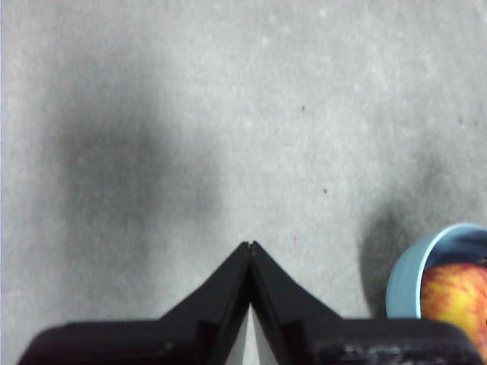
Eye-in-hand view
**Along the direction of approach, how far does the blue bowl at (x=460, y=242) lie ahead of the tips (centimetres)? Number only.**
12.0

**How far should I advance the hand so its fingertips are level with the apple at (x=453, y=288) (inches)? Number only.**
3.0

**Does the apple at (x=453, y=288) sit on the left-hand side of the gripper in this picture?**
nope

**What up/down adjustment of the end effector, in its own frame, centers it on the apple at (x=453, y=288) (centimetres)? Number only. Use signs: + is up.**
-7.4

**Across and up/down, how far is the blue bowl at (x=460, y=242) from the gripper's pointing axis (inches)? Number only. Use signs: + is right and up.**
[+6.4, -2.6]

